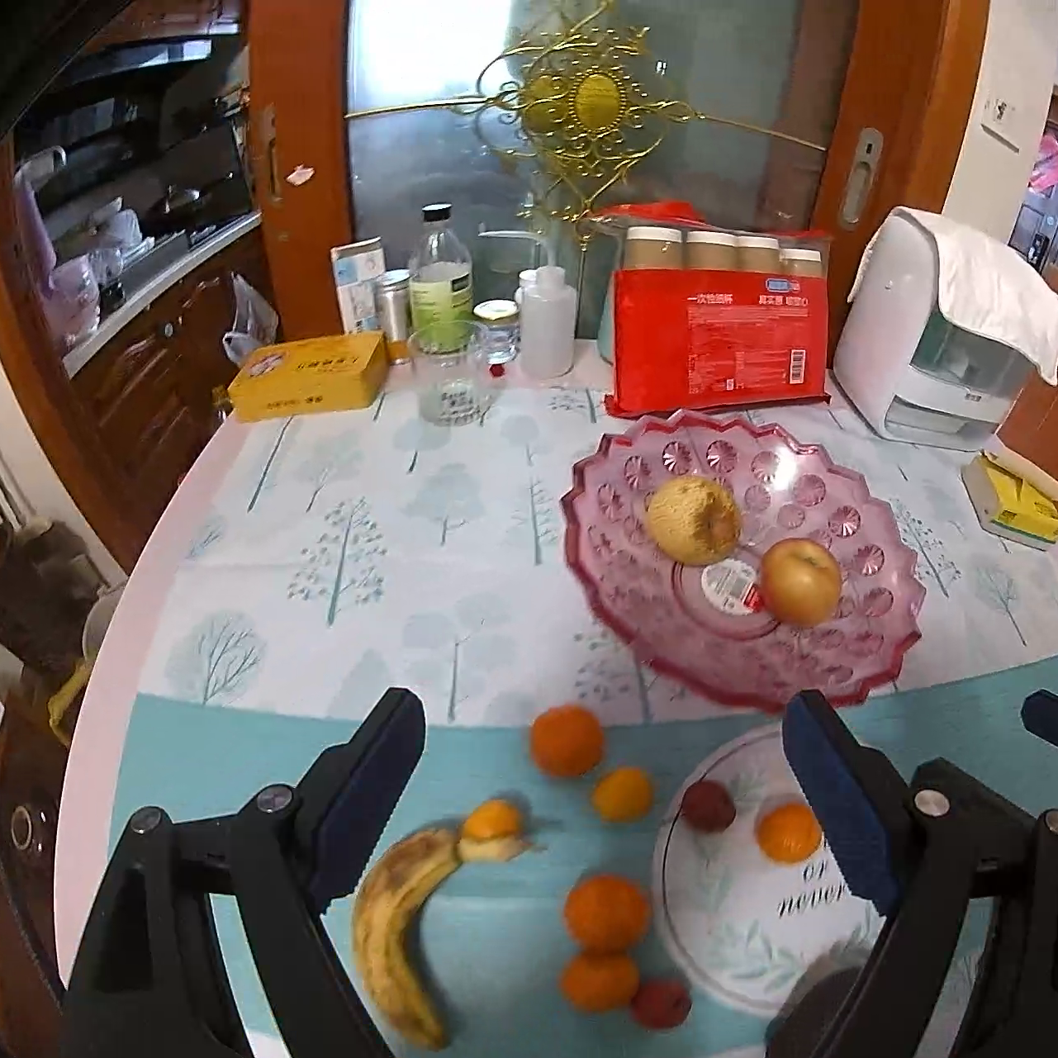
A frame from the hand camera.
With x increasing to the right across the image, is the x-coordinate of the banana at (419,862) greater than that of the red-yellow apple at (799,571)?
No.
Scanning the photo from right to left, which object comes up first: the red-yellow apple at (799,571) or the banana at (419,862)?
The red-yellow apple.
